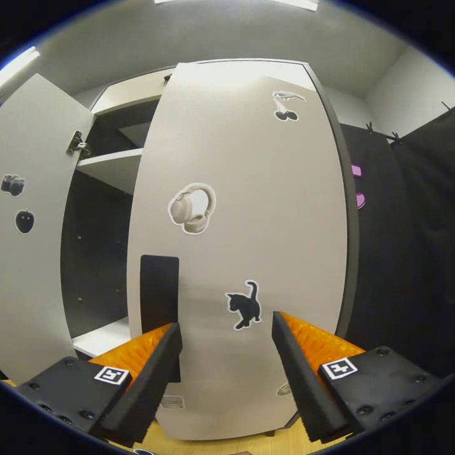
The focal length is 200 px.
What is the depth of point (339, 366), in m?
0.06
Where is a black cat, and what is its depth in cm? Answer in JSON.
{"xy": [244, 304], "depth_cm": 21.2}
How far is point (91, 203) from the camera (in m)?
0.43
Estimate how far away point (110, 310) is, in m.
0.52
